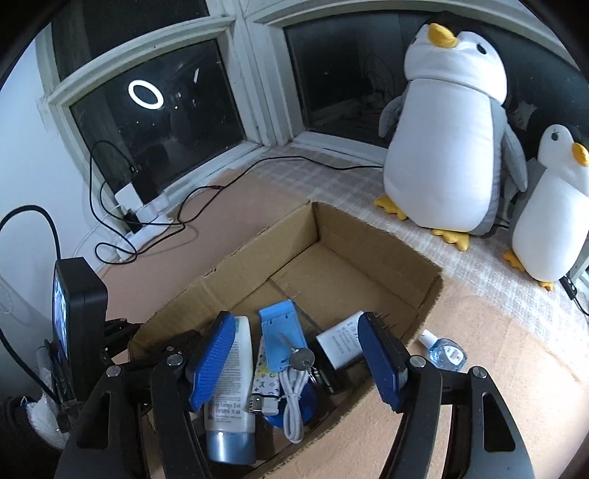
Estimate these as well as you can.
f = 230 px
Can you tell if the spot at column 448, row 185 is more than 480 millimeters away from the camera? No.
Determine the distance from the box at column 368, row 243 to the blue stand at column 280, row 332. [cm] The distance is about 12.3 centimeters.
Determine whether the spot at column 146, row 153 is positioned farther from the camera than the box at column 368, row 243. Yes.
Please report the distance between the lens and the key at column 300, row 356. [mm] Maybe 170 millimeters.
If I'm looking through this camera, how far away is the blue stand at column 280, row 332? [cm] Roughly 20.2 centimeters from the viewpoint.
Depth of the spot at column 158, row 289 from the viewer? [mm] About 295 millimeters.
